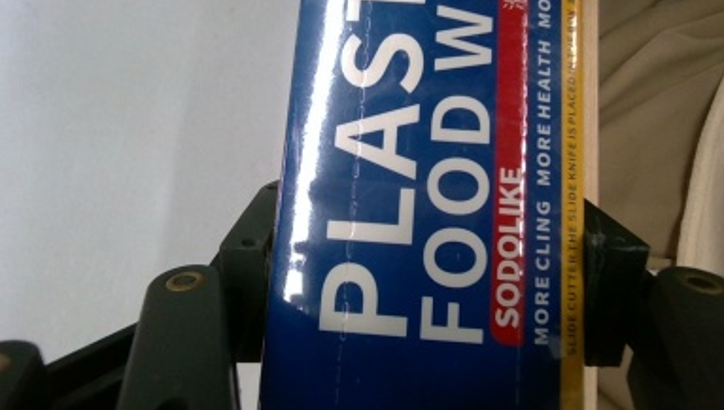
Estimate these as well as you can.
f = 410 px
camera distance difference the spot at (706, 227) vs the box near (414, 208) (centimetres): 11
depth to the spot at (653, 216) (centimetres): 18
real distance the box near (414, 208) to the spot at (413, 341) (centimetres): 2
